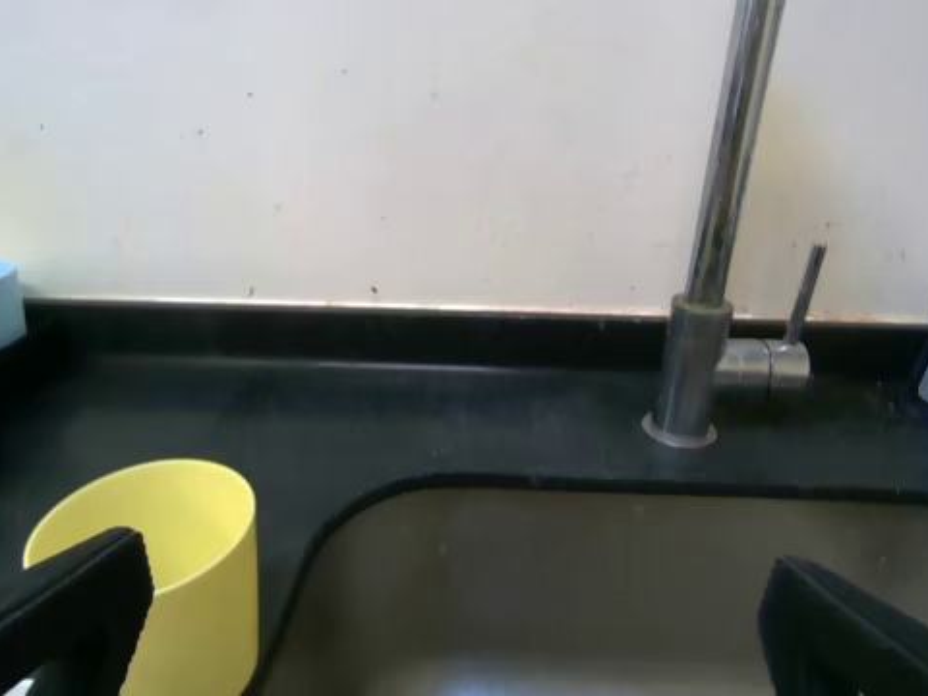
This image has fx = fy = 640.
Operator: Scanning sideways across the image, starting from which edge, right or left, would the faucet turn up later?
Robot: left
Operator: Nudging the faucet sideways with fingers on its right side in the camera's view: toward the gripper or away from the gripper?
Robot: toward the gripper
